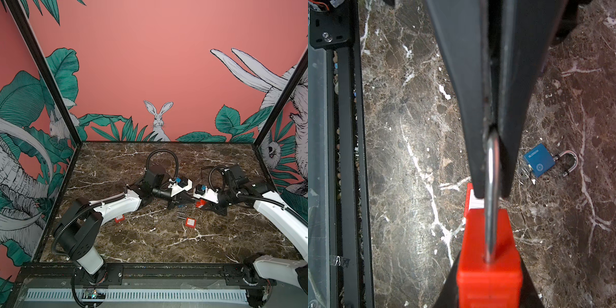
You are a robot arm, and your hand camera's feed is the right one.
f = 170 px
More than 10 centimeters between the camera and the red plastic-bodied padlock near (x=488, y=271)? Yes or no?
No.
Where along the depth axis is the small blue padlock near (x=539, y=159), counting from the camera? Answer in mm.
I'd estimate 247 millimeters.
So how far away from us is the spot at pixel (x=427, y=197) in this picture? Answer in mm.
It's roughly 276 millimeters from the lens.
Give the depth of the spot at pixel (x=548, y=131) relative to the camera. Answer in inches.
Its depth is about 11 inches.
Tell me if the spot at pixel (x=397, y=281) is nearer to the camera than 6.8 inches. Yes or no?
No.
